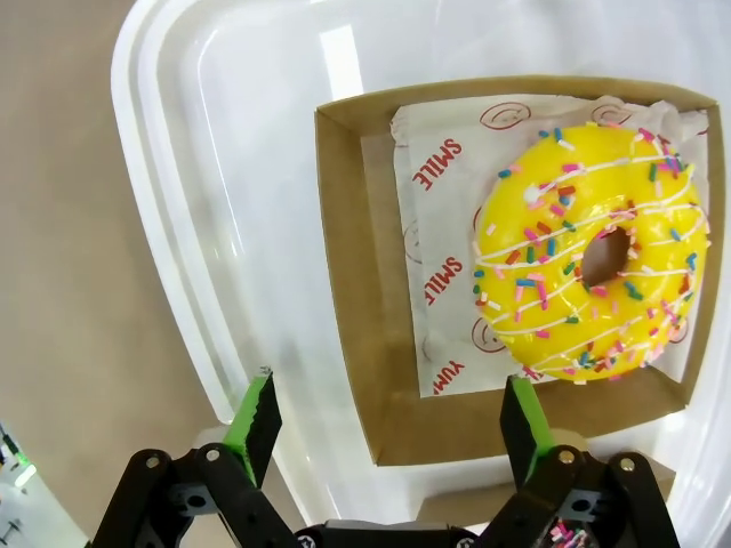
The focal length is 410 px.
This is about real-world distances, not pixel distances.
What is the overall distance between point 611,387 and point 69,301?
10.49 inches

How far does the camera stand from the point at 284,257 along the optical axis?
155mm

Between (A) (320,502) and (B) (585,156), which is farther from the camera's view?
(A) (320,502)

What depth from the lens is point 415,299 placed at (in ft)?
0.52

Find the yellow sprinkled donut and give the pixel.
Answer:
[588,257]

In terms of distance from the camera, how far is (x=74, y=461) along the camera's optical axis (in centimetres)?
22.7

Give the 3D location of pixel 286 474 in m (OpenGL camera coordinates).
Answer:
(-0.038, -0.090, -0.179)

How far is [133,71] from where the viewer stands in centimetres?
11.5

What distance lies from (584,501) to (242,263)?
14.2cm

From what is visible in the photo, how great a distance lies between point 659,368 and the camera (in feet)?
0.49

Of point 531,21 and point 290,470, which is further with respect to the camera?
point 290,470

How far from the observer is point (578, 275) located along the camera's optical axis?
0.399ft

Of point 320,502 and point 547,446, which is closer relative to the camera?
point 547,446

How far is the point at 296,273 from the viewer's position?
157mm

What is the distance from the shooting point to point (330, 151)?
120 millimetres

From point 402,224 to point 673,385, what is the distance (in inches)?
5.49

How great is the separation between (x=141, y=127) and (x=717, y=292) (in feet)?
0.73

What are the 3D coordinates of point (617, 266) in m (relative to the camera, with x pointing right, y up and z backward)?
(0.090, 0.006, -0.131)
